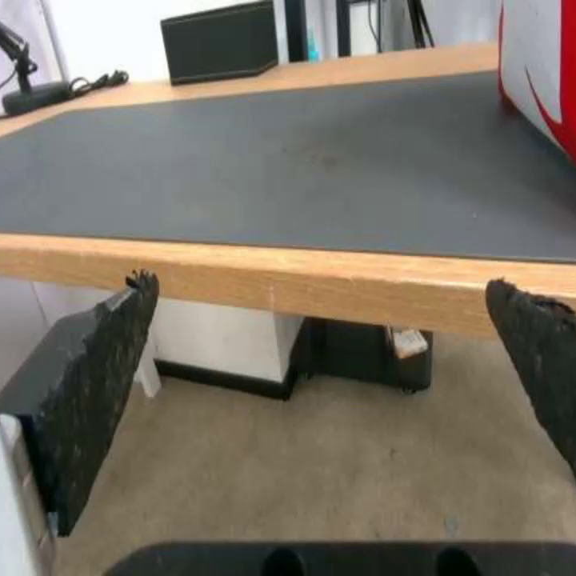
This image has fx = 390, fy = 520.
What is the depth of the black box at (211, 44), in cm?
78.4
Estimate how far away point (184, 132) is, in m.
0.484
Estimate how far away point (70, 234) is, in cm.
30.4
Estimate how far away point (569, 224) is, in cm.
20.9
